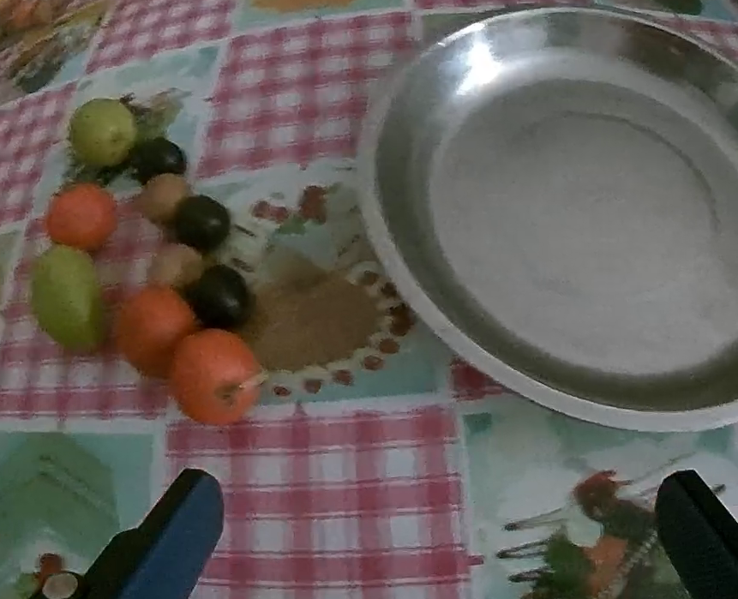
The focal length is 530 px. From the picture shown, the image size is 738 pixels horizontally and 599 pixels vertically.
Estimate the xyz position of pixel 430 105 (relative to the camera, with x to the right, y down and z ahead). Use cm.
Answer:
(2.8, -9.4, 24.3)

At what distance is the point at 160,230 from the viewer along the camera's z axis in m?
0.252

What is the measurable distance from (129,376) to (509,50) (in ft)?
0.818

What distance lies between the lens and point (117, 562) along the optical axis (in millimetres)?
73

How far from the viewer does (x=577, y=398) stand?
158mm

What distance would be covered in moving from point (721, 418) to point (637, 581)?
6.7 centimetres

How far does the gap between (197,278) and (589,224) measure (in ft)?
0.581

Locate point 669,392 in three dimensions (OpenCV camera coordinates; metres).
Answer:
(0.114, 0.035, 0.175)

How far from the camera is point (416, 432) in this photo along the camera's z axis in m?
0.193

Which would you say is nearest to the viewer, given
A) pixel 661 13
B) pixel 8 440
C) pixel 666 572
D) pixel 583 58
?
pixel 666 572

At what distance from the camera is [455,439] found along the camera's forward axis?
0.623ft

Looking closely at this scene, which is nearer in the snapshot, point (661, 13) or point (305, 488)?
point (305, 488)

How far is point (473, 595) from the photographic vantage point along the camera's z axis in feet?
0.523

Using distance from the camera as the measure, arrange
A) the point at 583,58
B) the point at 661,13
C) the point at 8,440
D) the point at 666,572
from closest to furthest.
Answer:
the point at 666,572 < the point at 8,440 < the point at 583,58 < the point at 661,13

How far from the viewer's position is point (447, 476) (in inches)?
7.22

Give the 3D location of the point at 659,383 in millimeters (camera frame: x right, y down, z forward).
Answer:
(113, 32, 182)

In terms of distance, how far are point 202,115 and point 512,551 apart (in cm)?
27.1

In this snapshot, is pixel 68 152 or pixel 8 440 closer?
pixel 8 440

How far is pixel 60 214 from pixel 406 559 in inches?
8.70

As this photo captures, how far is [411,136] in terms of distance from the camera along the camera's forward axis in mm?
234

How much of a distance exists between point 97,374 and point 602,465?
0.223 m

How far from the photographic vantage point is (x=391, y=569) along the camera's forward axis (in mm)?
169

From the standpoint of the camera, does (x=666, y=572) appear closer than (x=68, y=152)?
Yes
